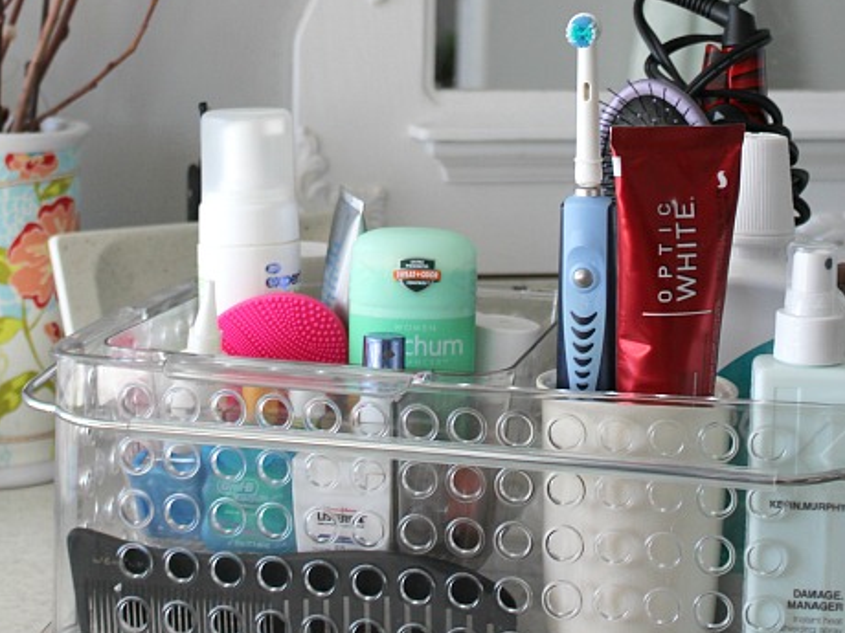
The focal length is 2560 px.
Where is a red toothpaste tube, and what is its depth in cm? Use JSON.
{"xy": [673, 252], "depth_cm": 103.3}
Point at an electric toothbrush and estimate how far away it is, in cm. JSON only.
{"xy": [588, 239], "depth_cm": 105.7}
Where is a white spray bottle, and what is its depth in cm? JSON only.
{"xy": [809, 516], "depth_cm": 102.5}
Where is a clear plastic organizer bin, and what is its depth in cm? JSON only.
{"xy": [445, 523], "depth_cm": 105.9}
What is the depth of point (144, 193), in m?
1.458
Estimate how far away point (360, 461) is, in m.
1.065
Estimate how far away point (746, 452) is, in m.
1.025
